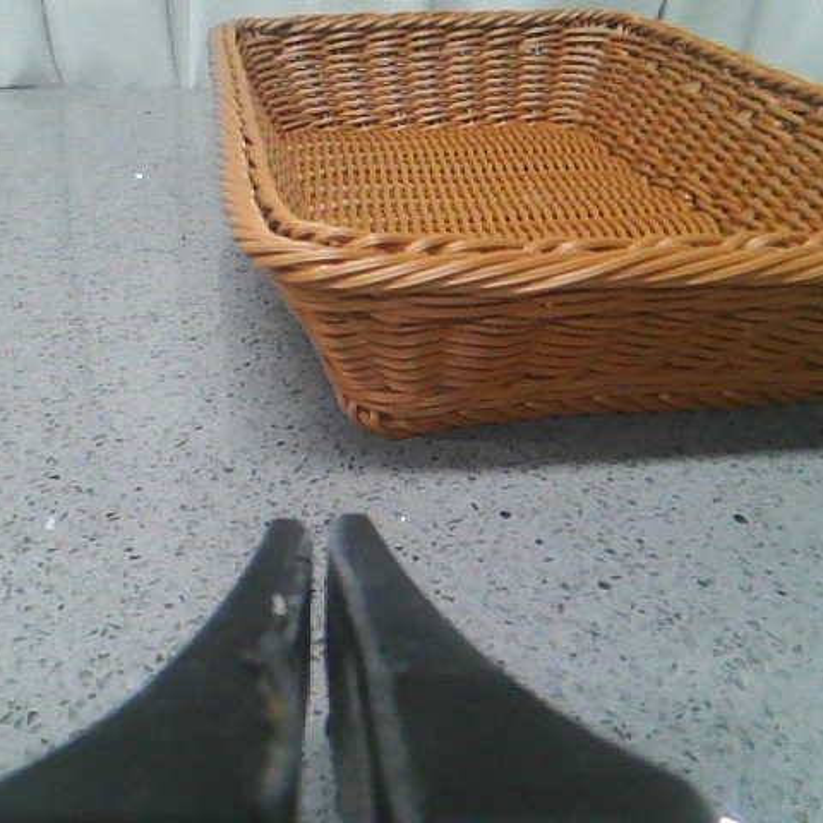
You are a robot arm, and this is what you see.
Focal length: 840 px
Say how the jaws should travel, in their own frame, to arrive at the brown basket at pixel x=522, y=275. 0.046 meters right / 0.028 meters up / 0.083 meters forward.
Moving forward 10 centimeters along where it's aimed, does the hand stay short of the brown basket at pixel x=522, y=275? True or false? False.
